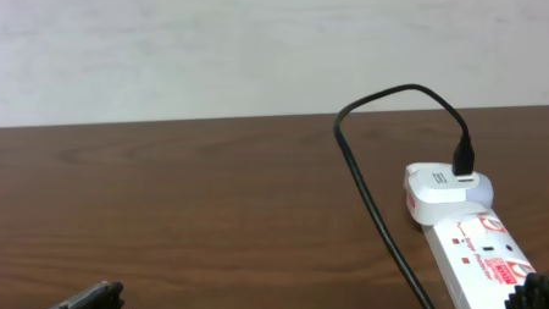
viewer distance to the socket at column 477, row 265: 0.278 m.
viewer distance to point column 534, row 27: 0.537 m.
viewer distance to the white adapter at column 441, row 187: 0.328 m.
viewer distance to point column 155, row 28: 0.577 m.
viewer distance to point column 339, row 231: 0.363 m.
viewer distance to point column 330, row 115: 0.604 m.
